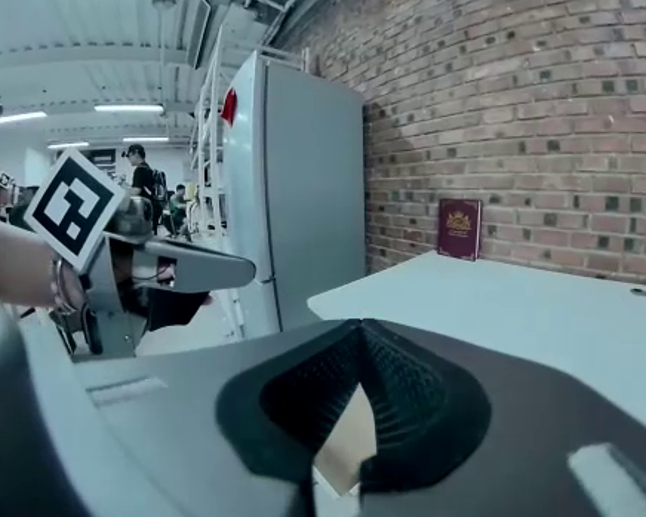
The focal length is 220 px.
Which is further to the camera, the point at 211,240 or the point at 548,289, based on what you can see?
the point at 211,240

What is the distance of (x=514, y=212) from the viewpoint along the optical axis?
1.835 feet

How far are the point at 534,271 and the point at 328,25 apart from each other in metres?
1.799

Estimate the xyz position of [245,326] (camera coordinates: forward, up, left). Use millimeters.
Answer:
(1323, -403, 454)

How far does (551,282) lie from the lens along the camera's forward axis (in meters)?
0.451

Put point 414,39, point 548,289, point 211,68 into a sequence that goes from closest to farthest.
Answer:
point 548,289 → point 414,39 → point 211,68

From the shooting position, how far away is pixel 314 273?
3.184ft

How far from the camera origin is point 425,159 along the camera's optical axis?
77.8 cm

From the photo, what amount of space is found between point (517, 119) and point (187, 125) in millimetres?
6492

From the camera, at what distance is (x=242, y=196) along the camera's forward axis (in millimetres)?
851

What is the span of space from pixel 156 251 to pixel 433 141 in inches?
36.12

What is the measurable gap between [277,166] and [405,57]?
29.86 inches

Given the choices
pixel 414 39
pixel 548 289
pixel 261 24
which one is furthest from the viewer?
pixel 261 24

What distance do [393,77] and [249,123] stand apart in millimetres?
690

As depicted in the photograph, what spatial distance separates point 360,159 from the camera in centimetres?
97.0

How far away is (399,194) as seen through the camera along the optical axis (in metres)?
0.939

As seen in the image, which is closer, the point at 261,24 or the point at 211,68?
the point at 211,68

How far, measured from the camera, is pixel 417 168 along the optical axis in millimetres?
824

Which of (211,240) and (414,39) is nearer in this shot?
(414,39)

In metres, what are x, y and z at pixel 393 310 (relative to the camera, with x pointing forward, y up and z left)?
(0.493, -0.121, -0.154)

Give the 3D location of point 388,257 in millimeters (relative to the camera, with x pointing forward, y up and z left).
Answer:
(1086, 1, -325)

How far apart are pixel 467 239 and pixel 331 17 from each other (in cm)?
162.4

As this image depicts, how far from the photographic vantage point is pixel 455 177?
0.698 m
